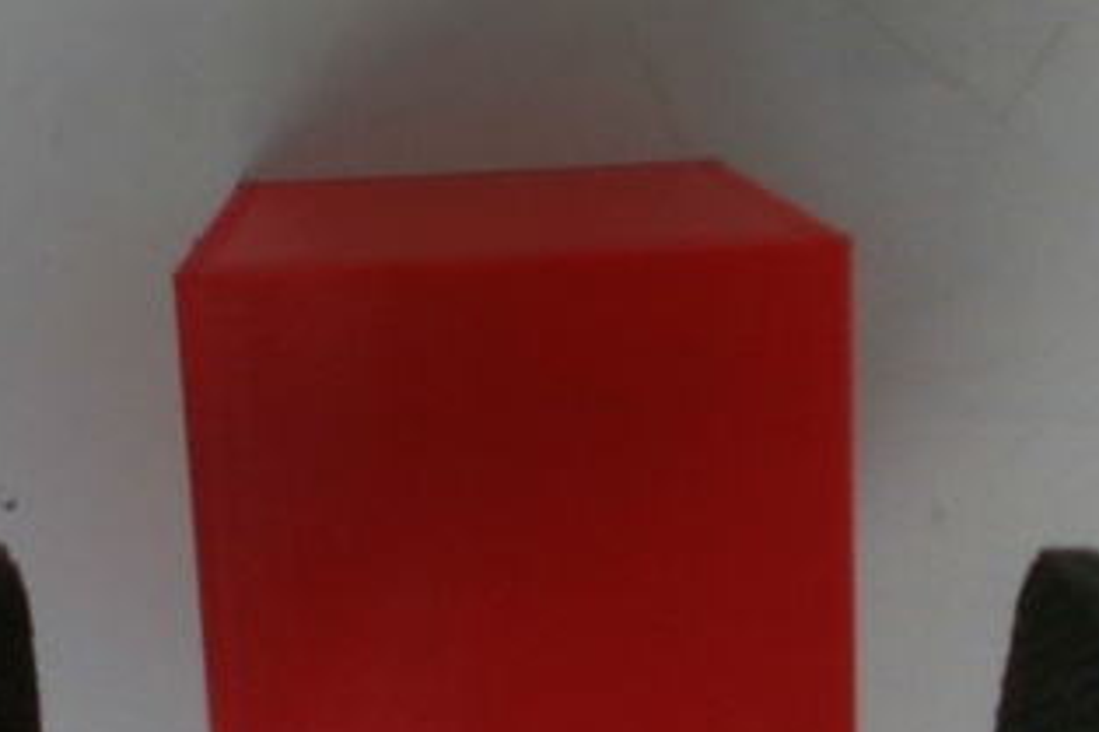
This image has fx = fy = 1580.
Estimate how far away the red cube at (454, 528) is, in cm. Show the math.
Actual span ≈ 5.1 cm
Edge pixels: (199, 541), (849, 510)
Span in pixels = √((849 - 199)² + (541 - 510)²) = 651 px
Distance = focal length · actual span / span in pixels = 1580 · 5.1 / 651 = 12.4 cm
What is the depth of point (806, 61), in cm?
16.2
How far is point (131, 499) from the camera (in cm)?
16.8
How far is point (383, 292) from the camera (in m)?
0.114
